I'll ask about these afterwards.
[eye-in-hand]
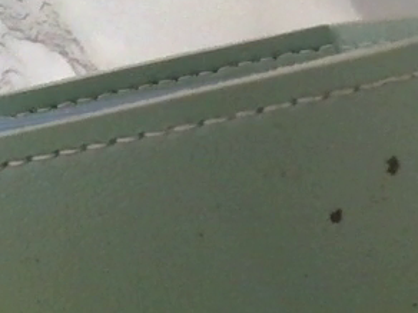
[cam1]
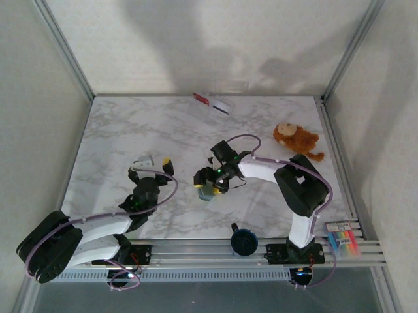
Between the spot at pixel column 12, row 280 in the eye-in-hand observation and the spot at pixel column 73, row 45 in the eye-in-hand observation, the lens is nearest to the spot at pixel column 12, row 280 in the eye-in-hand observation.
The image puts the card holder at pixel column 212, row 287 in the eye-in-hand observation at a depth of 6 cm.
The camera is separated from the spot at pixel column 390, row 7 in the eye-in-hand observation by 8 cm.
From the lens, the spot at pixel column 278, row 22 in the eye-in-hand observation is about 9 cm away.
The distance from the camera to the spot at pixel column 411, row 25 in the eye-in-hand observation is 7 cm.
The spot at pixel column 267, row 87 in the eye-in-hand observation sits 5 cm from the camera.
